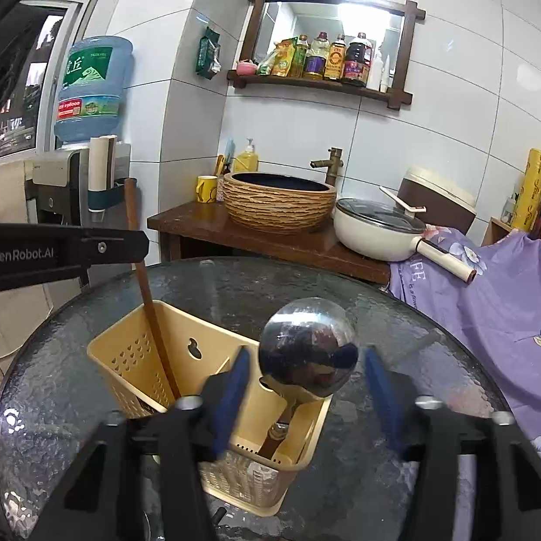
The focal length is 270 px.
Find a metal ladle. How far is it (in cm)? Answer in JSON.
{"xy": [308, 350], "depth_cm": 11.1}
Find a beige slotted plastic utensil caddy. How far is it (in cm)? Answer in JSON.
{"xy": [252, 482], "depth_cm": 12.1}
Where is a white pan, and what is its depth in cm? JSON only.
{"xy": [383, 232], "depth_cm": 67.7}
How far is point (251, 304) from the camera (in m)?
0.471
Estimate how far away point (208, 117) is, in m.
0.916
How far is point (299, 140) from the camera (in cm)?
102.0
